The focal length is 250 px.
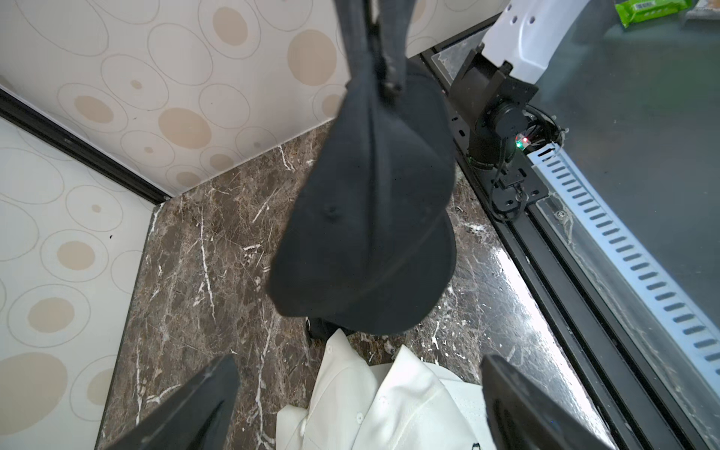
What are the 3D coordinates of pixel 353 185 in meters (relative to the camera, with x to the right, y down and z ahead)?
(-0.002, -0.015, 0.107)

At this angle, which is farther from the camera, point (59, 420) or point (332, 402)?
point (59, 420)

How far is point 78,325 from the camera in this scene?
476 millimetres

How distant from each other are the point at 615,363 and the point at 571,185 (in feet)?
0.678

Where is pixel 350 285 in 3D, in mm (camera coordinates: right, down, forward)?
(-3, 31, 133)

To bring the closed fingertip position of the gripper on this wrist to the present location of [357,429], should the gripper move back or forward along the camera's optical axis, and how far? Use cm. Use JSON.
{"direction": "forward", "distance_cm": 12.3}

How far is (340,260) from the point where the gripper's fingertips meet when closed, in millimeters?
45

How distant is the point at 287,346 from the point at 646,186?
0.522 m

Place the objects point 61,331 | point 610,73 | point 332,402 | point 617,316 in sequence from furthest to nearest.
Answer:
point 61,331, point 610,73, point 617,316, point 332,402

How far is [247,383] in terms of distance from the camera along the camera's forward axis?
0.376 m

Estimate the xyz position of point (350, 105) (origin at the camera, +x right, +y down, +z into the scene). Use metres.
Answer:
(-0.003, -0.045, 0.102)

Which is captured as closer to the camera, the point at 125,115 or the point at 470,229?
the point at 470,229

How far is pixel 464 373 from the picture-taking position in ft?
0.973

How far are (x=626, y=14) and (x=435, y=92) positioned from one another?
0.583m

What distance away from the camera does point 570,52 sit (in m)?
0.441

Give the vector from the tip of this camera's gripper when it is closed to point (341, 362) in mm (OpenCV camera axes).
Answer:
(-16, 79, 155)

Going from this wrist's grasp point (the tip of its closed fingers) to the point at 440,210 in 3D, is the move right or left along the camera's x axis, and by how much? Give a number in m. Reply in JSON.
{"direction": "right", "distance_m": 0.048}

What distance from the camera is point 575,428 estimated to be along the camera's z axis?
0.061m

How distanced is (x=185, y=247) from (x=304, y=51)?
0.471m

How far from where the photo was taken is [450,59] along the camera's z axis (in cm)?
53.0

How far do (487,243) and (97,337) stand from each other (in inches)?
28.90

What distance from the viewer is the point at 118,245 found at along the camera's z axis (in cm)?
58.5

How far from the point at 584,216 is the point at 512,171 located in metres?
0.101

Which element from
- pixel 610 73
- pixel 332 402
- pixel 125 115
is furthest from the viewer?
pixel 125 115

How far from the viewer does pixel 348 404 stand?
0.228 m

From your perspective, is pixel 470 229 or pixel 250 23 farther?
pixel 250 23

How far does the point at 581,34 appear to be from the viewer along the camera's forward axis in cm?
44.9
